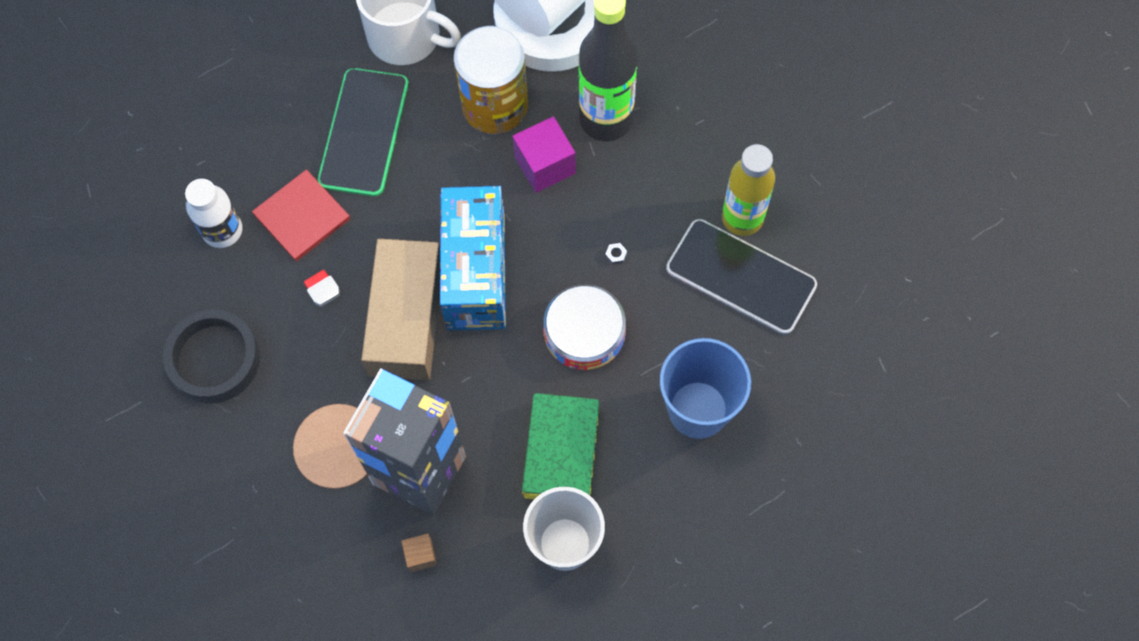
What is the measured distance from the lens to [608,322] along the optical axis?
1451 mm

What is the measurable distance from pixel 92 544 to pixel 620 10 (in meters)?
0.744

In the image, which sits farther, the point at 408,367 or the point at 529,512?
the point at 408,367

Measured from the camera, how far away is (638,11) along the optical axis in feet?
5.324

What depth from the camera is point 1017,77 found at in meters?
1.587

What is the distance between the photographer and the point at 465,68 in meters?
1.472

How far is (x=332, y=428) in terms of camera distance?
1.447 metres

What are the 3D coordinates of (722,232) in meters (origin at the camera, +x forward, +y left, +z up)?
(1.515, -0.164, 0.094)

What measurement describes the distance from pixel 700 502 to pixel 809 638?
6.64 inches

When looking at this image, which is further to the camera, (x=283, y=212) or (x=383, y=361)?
(x=283, y=212)

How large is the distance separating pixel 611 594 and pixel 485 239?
378mm

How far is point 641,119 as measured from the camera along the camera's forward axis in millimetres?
1573

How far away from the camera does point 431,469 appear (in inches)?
51.72

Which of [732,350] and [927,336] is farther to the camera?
[927,336]

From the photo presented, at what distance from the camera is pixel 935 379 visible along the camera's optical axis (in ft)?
4.798

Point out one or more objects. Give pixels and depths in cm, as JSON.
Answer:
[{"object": "cup", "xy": [563, 527], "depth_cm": 140.8}]

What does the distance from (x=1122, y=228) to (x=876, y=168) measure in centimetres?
27.0

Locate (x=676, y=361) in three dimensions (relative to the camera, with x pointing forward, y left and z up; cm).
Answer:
(139.4, -10.6, -4.0)
